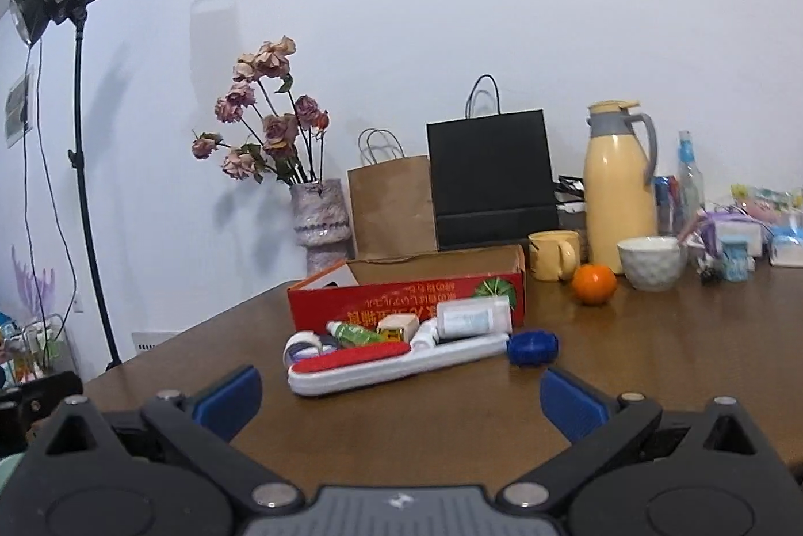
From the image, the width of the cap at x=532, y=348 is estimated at 5.5 cm.
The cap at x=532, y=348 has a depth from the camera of 40.6 cm.
